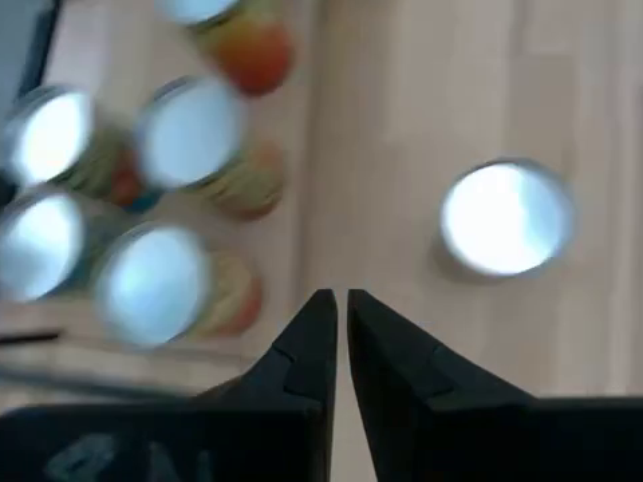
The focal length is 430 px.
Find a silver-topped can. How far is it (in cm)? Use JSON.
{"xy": [508, 208], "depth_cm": 23.7}
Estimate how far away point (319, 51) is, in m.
0.395
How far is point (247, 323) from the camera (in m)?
0.303
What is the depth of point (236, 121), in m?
0.242
